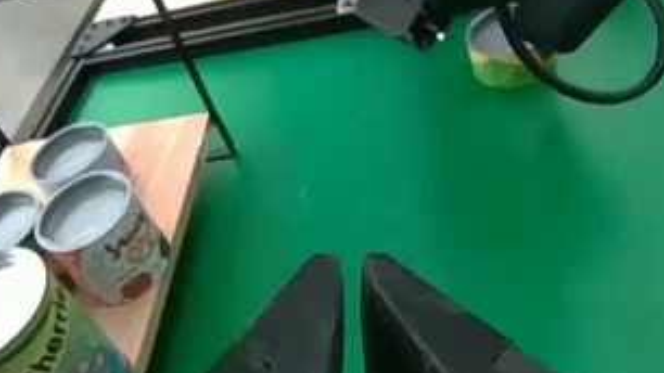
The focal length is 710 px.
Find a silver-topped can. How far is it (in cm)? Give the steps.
Pixel: (103, 241)
Endpoints: (65, 184), (139, 296)
Size in the image = √((139 − 65)² + (296 − 184)²) = 134 px
True size ≈ 8.4 cm
Depth = focal length × true size ÷ size in the image = 710 × 8.4 ÷ 134 = 44.5 cm
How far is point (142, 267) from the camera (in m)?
0.433
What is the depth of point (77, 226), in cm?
42.8
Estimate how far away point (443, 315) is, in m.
0.082
